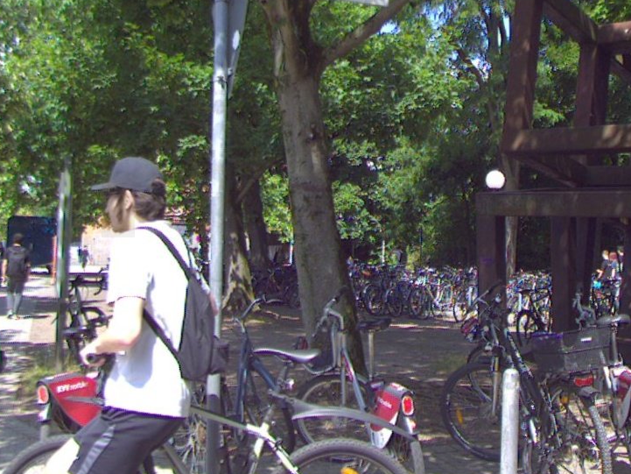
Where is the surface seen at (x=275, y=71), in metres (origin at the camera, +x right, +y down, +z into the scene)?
(-0.34, -1.38, 7.50)

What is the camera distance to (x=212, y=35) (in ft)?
13.2

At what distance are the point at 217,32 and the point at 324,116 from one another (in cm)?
1129

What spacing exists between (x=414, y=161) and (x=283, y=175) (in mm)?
29492

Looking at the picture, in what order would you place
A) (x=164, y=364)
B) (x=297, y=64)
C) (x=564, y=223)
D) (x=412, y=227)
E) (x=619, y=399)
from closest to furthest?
(x=164, y=364) → (x=619, y=399) → (x=297, y=64) → (x=564, y=223) → (x=412, y=227)

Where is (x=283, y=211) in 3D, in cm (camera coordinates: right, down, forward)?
(-28, -22, 778)

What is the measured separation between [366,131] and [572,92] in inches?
193

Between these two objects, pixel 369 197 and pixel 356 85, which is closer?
pixel 356 85

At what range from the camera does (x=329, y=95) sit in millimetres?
15939

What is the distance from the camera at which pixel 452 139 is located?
1389 inches

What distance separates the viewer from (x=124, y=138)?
17.2 m

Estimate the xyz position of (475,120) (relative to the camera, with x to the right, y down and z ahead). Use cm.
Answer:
(599, -417, 3190)

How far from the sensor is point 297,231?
776 centimetres

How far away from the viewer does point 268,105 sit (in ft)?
25.3

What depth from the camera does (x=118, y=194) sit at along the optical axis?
4511 cm

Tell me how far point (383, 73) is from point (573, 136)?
24.3 feet

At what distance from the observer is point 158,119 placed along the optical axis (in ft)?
61.5

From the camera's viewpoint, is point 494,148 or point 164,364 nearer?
point 164,364

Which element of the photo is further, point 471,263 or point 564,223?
point 564,223

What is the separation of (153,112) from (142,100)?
18.7 inches

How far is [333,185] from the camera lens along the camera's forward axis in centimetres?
4710

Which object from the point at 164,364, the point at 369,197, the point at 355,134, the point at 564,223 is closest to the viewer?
the point at 164,364

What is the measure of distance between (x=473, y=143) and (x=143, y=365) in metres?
34.3
